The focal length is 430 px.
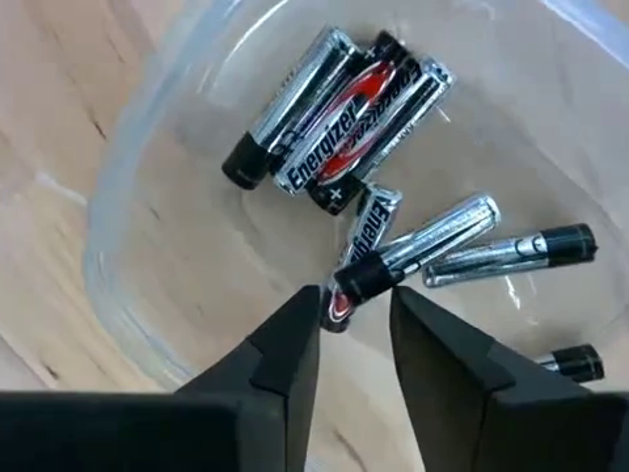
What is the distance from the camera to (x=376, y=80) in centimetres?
9.9

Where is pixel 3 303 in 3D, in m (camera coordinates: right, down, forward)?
(-0.103, 0.022, 0.142)

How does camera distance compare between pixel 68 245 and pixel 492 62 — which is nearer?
pixel 492 62

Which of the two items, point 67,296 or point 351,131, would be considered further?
point 67,296

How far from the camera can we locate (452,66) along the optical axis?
0.100 metres

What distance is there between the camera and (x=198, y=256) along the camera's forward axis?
0.128 meters

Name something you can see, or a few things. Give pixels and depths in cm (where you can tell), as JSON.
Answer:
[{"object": "clear plastic tub", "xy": [144, 197]}, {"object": "silver battery", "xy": [359, 249], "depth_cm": 11.5}]

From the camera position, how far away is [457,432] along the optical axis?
0.220 feet

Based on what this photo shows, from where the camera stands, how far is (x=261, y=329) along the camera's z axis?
0.258ft

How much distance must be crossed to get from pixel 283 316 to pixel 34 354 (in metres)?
0.115

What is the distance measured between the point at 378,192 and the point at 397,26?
0.039 m

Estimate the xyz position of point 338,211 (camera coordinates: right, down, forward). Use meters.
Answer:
(0.007, -0.006, 0.114)

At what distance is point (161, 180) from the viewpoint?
4.71 inches

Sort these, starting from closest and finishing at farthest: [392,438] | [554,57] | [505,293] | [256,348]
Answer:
[256,348]
[554,57]
[505,293]
[392,438]

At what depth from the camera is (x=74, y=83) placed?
11.2 centimetres

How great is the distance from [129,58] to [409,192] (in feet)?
0.260

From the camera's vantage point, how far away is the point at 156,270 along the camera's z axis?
0.131m

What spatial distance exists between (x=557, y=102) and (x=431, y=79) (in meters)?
0.032
